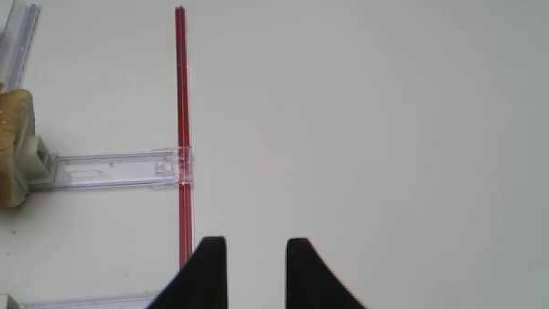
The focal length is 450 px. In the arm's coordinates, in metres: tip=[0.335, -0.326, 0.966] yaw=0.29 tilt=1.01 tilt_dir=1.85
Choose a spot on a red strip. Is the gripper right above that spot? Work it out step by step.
Red strip: pixel (182, 108)
Spot straight below the gripper: below the image
Offset right in the image: about -0.068 m
Offset up in the image: about 0.253 m
Image right, in the arm's axes = (cos(yaw), sin(yaw)) = (cos(0.29), sin(0.29)) = (0.958, 0.286)
Image up, in the arm's axes = (-sin(yaw), cos(yaw)) = (-0.286, 0.958)
Move = offset right * image right + offset up * image up = -0.068 * (0.958, 0.286) + 0.253 * (-0.286, 0.958) = (-0.138, 0.223) m
Target = tip + move = (0.335, -0.326) + (-0.138, 0.223) = (0.197, -0.103) m
Length of the move = sqrt((-0.138)^2 + 0.223^2) = 0.262 m
Lined up (within 0.02 m)? 0.262 >= 0.02, so no
